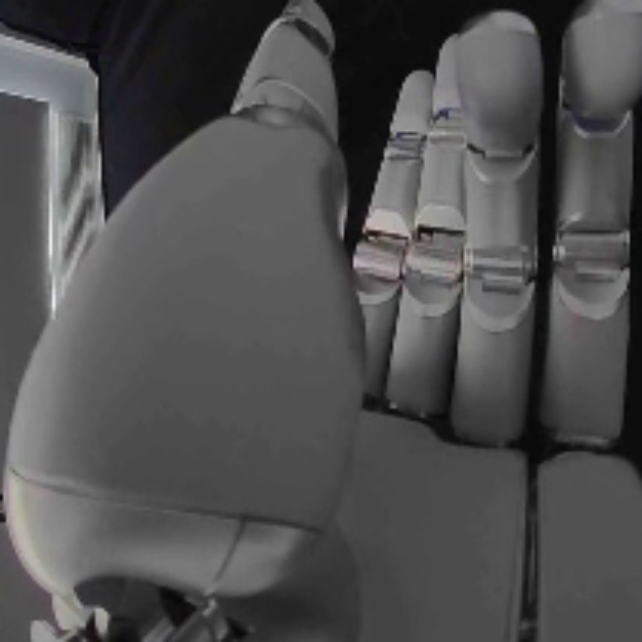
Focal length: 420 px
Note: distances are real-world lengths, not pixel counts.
Question: What is the direct line distance between the point at <7, 241> and the point at <13, 53>? Use a full sentence.
Answer: Between the point at <7, 241> and the point at <13, 53>, the distance is 0.74 m.

Question: Please tell me the depth of the point at <59, 127> as seen from the camera. Use a full sentence.
Answer: The point at <59, 127> appears at a camera distance of 1.57 m.

Question: Quick one: depth of the point at <7, 241>? Use a full sentence.
Answer: The range from the camera to the point at <7, 241> is 1.42 m.

Question: Could you estimate how far the point at <13, 53> is from the camera? Use a full sentence.
Answer: From the viewpoint of this photo, the point at <13, 53> is 1.46 m away.

Question: Along the viewing direction, how far away is the point at <19, 222>? Use a full sentence.
Answer: The depth of the point at <19, 222> is 1.46 m.

Question: In this picture, how far from the camera is the point at <53, 72>? Use a full sentence.
Answer: The distance from the camera to the point at <53, 72> is 1.57 m.

Question: Tell me how far into the scene the point at <56, 145> sits, measured from the camera. Use a full sentence.
Answer: Looking through the camera, the point at <56, 145> is about 1.56 m away.

Question: the point at <41, 158> further than 0.8 m from cam
Answer: yes

